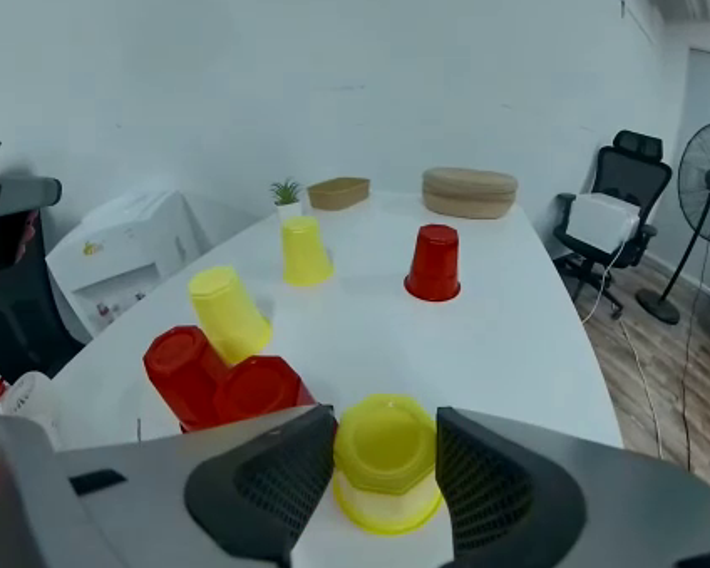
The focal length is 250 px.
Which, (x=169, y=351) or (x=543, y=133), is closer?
(x=169, y=351)

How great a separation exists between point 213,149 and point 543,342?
2.913 ft

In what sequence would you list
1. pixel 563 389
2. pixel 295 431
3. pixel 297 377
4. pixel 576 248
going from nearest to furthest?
pixel 295 431 < pixel 297 377 < pixel 563 389 < pixel 576 248

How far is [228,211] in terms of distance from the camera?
769mm

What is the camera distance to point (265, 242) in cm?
47.9

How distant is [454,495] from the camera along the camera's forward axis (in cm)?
7.3

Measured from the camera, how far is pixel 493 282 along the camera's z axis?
317 millimetres

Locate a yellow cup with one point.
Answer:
(387, 491)

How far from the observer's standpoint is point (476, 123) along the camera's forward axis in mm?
870

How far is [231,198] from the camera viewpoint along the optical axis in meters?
0.753

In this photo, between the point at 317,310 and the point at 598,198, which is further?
the point at 598,198

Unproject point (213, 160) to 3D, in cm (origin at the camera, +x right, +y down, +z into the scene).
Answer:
(-42.8, -36.3, 67.4)

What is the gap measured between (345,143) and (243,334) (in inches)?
29.36

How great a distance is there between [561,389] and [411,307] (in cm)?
18.1

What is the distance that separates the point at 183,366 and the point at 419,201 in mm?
618

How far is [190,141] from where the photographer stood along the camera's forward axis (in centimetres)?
62.4

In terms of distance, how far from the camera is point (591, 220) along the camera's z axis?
1.037m

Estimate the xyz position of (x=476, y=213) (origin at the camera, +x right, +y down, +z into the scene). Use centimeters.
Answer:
(26.8, -15.9, 51.0)
